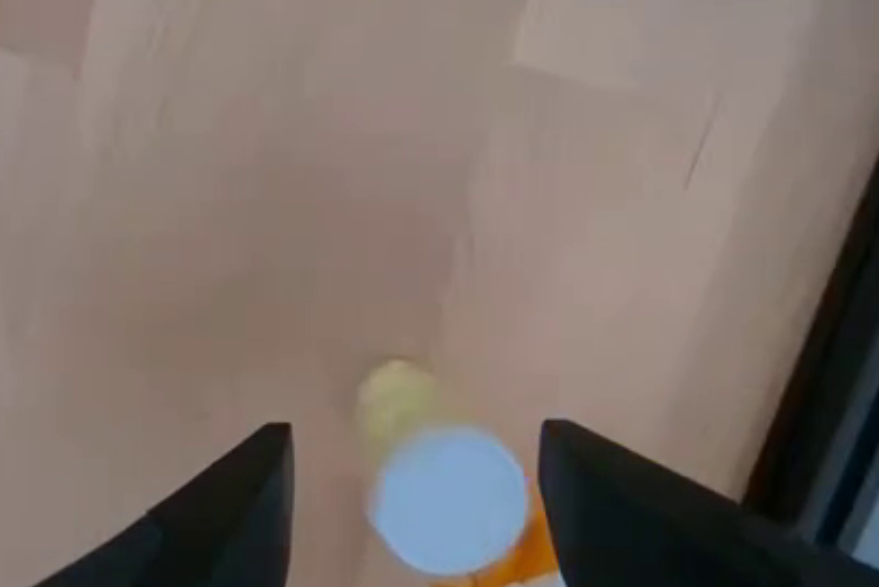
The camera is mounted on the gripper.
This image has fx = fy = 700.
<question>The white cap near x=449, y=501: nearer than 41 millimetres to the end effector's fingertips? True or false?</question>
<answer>True</answer>
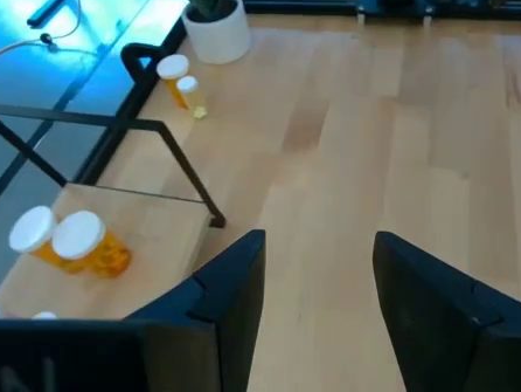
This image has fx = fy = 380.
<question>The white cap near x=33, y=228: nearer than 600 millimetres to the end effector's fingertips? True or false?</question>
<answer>True</answer>
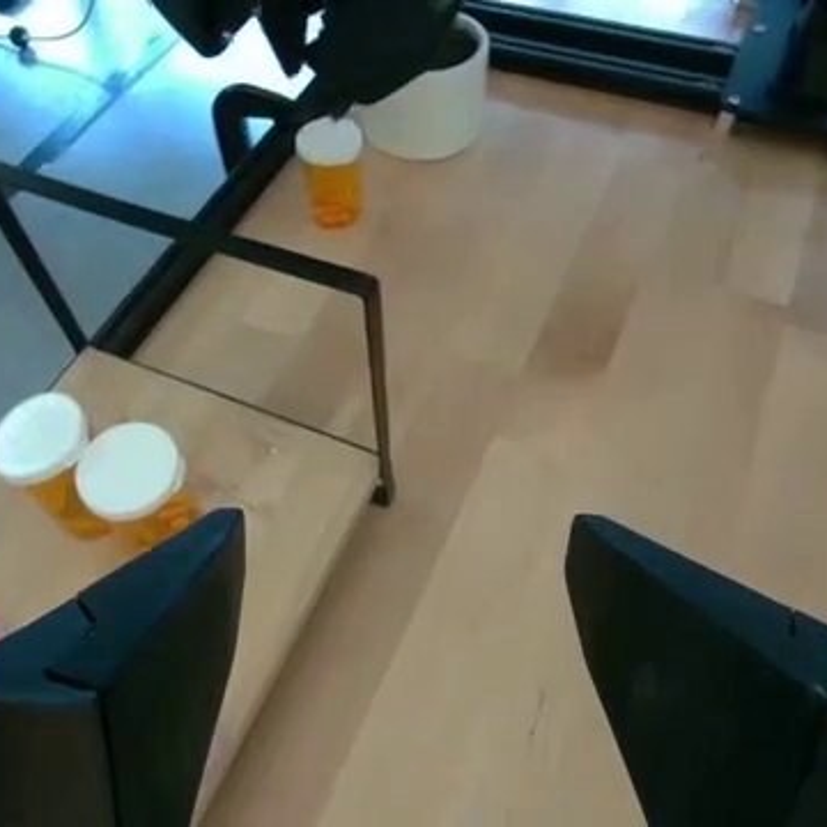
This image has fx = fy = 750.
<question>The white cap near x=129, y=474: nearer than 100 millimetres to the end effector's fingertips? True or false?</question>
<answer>False</answer>
